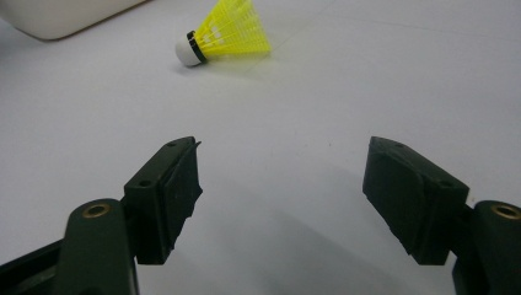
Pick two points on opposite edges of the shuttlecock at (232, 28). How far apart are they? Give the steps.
Physical span ≈ 6.8 cm
Edges: (182, 37), (261, 24)
Span in pixels = √((261 − 182)² + (37 − 24)²) = 80 px
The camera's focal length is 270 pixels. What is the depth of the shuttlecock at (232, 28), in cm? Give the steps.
Distance = focal length × physical span ÷ span in pixels = 270 × 6.8 ÷ 80 = 22.9 cm
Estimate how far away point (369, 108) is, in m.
0.18
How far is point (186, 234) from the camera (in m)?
0.13
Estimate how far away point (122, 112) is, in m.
0.21
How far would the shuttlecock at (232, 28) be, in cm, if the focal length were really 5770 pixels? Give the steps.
Distance = focal length × physical span ÷ span in pixels = 5770 × 6.8 ÷ 80 = 490.4 cm
